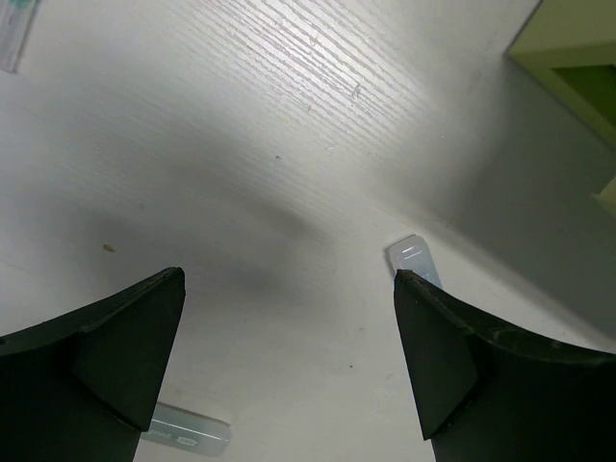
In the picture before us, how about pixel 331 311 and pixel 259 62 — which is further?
pixel 331 311

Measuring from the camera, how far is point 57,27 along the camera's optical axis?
0.16 metres

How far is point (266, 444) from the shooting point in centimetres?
27.0

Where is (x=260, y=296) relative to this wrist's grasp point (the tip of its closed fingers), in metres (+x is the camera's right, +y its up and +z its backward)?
(-0.019, -0.020, -0.077)

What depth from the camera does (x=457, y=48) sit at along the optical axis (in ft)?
0.64

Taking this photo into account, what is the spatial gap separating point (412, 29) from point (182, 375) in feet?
0.78

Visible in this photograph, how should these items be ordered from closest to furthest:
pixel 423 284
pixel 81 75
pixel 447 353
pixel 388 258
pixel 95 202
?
pixel 447 353, pixel 423 284, pixel 81 75, pixel 95 202, pixel 388 258

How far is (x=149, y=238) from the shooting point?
20.2 centimetres

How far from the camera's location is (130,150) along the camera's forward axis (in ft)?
0.60

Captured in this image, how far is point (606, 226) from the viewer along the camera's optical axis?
9.92 inches

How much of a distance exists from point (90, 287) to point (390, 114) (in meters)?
0.19

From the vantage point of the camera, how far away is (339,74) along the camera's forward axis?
18.8 centimetres

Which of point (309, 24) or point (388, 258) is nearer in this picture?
point (309, 24)

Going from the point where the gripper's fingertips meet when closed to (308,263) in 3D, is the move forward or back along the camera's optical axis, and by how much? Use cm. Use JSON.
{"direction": "forward", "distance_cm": 7.4}

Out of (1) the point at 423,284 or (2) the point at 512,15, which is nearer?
(1) the point at 423,284

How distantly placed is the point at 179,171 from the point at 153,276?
78 mm

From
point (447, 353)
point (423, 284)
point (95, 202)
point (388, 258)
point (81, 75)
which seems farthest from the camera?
point (388, 258)

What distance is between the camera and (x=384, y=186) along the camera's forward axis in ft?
0.70

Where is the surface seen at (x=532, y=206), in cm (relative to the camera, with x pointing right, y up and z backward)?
(14.6, 1.8, -23.6)

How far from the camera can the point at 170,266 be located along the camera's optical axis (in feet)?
0.69

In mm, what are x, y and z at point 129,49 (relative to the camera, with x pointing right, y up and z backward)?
(-77, 84, -169)

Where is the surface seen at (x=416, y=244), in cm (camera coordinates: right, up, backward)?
(7.1, -0.6, -23.1)

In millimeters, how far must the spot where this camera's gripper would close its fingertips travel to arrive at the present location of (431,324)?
61

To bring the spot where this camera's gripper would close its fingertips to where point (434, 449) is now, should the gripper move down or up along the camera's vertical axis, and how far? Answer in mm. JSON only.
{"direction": "down", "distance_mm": 43}

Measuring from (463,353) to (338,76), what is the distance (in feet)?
0.49

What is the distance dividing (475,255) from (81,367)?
0.747 feet

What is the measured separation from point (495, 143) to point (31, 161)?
9.63 inches
